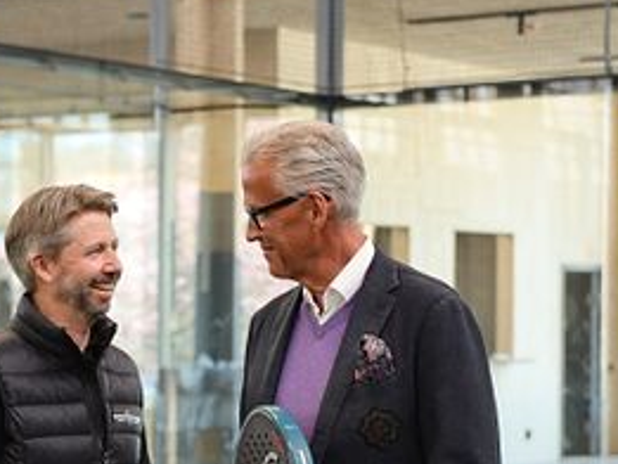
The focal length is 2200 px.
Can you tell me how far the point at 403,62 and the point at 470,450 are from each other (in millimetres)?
12777

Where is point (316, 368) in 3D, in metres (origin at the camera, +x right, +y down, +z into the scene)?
(0.01, 0.24, 3.81)

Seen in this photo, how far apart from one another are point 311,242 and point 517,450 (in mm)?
12588

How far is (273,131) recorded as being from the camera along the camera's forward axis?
12.4 ft

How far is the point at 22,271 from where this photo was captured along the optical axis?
14.2 feet

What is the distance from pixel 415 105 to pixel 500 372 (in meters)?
2.07

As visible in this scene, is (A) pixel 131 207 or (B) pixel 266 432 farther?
(A) pixel 131 207

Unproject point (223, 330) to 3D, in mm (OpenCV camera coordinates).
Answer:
(-628, 725, 16185)

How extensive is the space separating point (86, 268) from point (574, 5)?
11.7 metres

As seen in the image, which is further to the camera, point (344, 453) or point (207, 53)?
point (207, 53)

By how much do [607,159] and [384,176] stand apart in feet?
5.35

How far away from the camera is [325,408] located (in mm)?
3719

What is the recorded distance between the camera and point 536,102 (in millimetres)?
15870

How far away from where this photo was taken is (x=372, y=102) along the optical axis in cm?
1632

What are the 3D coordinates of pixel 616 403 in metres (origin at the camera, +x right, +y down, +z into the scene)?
(2.20, 1.23, 15.89)

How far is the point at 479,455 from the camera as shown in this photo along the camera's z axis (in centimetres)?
364

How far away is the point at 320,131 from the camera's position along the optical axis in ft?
12.3

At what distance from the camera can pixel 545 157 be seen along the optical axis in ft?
52.5

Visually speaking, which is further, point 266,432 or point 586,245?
point 586,245

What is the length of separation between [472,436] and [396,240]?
500 inches

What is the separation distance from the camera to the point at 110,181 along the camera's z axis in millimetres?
15204
